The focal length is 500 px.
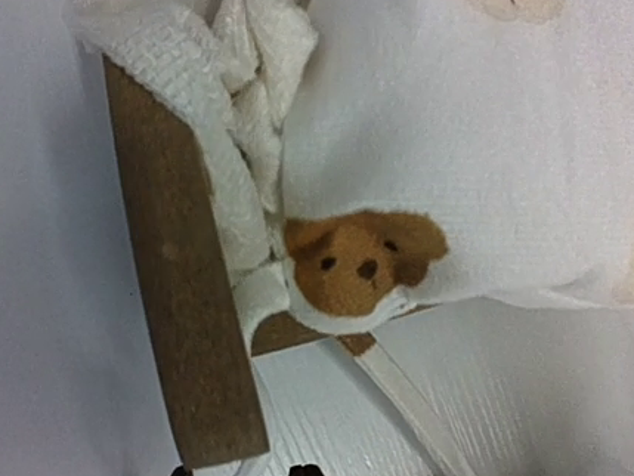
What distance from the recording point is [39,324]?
7.40 inches

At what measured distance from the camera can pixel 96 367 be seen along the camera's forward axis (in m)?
0.19

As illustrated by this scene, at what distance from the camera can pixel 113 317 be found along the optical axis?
0.20 meters

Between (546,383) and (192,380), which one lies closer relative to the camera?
(192,380)

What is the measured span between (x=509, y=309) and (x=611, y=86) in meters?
0.18

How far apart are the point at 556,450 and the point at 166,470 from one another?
20.1 centimetres

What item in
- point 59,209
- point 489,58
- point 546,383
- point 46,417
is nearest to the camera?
point 489,58

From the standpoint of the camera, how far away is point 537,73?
90mm

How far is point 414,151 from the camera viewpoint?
0.09m

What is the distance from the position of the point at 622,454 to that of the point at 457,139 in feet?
0.90

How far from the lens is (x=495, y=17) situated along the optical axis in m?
0.09

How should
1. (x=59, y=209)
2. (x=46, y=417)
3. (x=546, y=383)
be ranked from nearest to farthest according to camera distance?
(x=46, y=417), (x=59, y=209), (x=546, y=383)

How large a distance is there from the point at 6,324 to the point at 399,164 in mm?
180

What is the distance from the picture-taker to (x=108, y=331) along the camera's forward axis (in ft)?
0.64

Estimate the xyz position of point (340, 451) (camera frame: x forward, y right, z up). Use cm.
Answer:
(20.8, 1.2, -9.3)

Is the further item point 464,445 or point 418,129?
point 464,445

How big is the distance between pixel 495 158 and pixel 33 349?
0.620ft

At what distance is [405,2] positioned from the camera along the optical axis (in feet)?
0.29

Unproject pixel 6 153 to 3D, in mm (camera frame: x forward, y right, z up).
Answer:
(204, -146, 40)

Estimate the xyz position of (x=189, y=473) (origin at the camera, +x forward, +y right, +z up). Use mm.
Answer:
(86, -23, -45)

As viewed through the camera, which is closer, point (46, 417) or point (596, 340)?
point (46, 417)

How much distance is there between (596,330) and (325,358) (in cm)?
17.1

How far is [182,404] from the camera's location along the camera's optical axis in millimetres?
90
